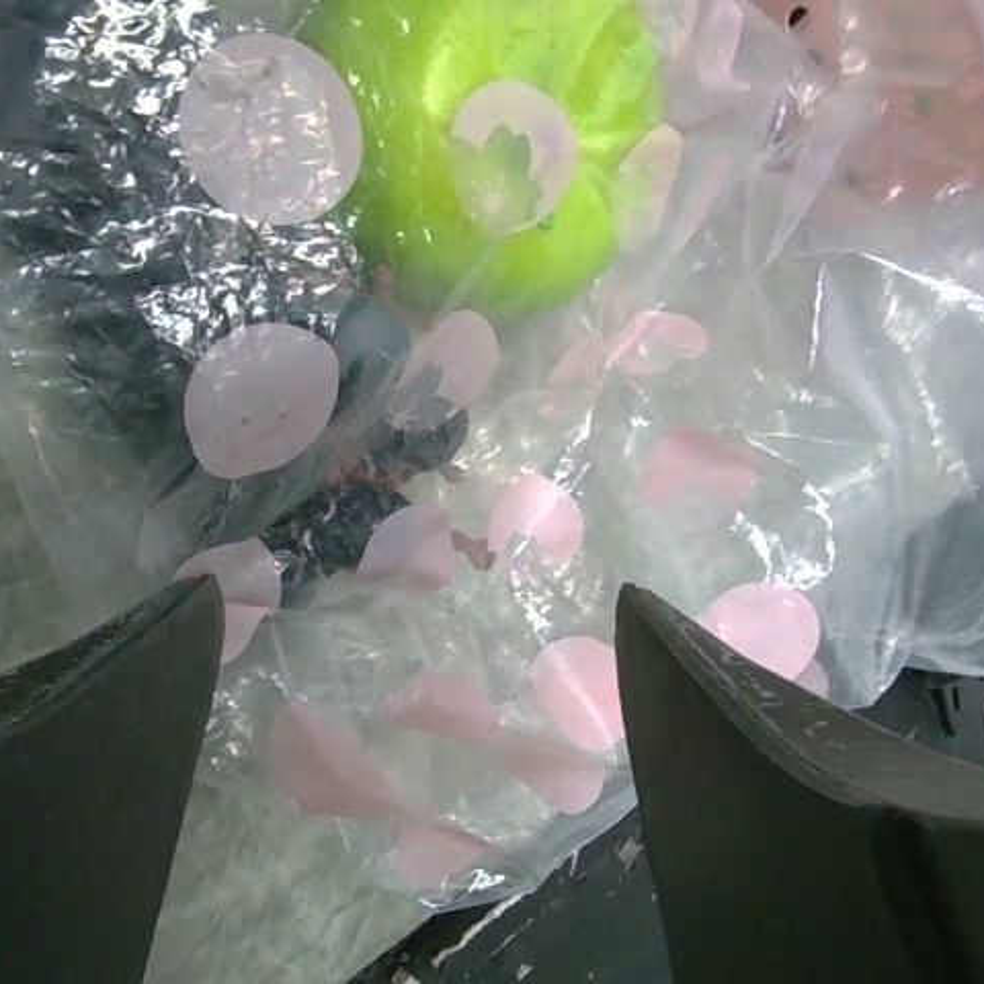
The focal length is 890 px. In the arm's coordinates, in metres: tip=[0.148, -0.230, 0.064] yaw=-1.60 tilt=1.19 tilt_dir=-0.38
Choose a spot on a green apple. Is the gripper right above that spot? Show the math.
Green apple: pixel (495, 56)
Where the gripper would land: (259, 609)
Offset right in the image ≈ 0.001 m
Offset up in the image ≈ 0.093 m
Image right, in the arm's axes = (cos(yaw), sin(yaw)) = (cos(-1.60), sin(-1.60)) = (-0.029, -1.000)
Image up, in the arm's axes = (-sin(yaw), cos(yaw)) = (1.000, -0.029)
Move = offset right * image right + offset up * image up = 0.001 * (-0.029, -1.000) + 0.093 * (1.000, -0.029) = (0.093, -0.004) m
Goal = tip + move = (0.148, -0.230) + (0.093, -0.004) = (0.241, -0.234) m
Length of the move = sqrt(0.093^2 + (-0.004)^2) = 0.093 m
Lined up (within 0.02 m)? 0.093 >= 0.02, so no
